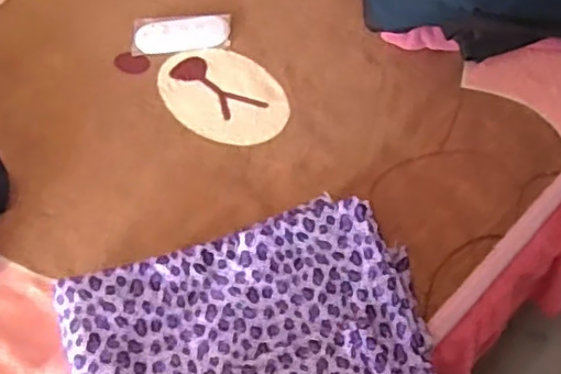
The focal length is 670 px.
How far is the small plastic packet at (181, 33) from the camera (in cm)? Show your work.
Edges: (132, 39), (230, 31)
True span: about 10.4 cm
Span in pixels = sqrt((230 - 132)^2 + (39 - 31)^2) = 98 px
Distance from the camera = focal length * true span / span in pixels = 670 * 10.4 / 98 = 71.1 cm
